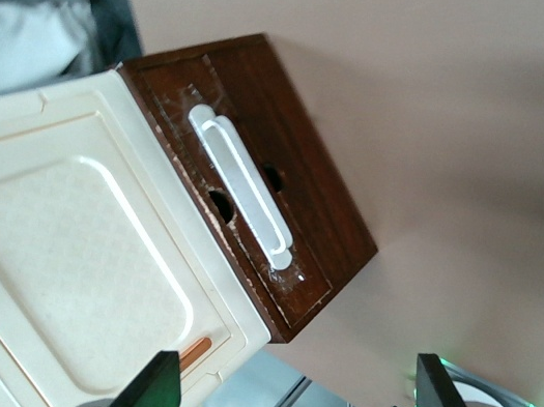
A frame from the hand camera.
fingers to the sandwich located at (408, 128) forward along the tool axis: sandwich not visible
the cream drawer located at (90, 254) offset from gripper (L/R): 20.0 centimeters left
